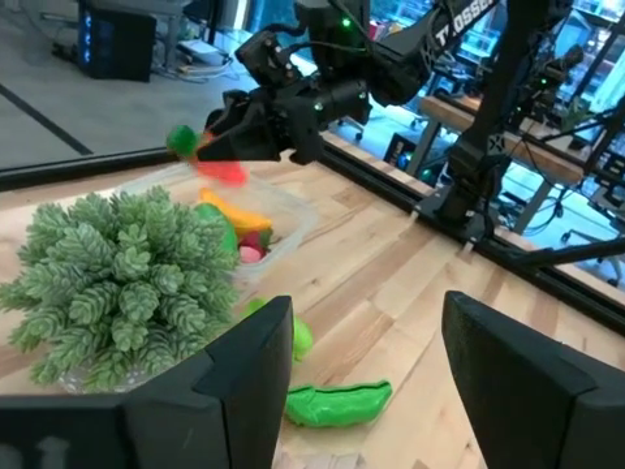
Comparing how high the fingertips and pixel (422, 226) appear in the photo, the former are lower.
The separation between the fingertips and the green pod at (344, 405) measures 25 cm.
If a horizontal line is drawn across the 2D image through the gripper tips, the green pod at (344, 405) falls below it.
